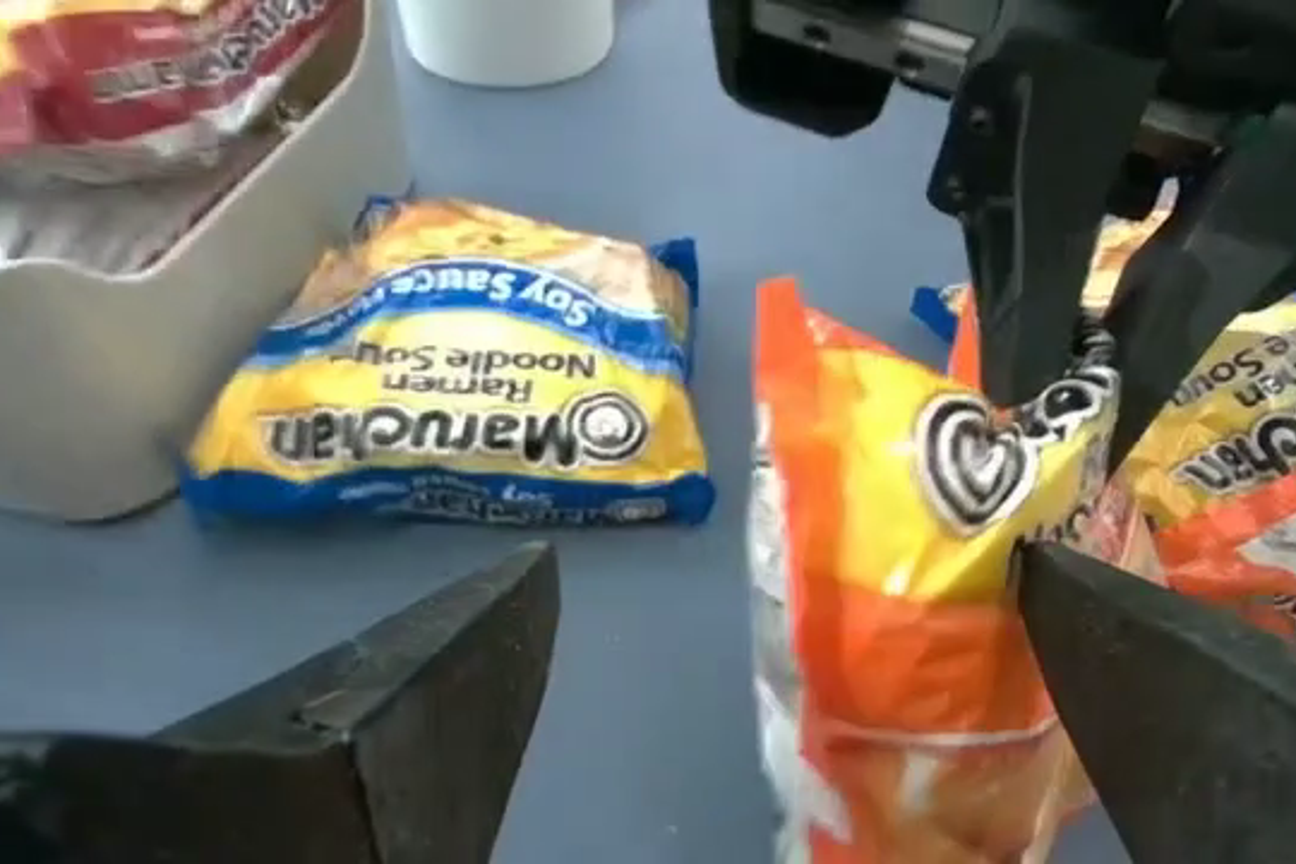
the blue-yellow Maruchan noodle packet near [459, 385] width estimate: 0.118 m
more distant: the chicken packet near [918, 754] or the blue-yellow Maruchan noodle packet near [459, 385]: the blue-yellow Maruchan noodle packet
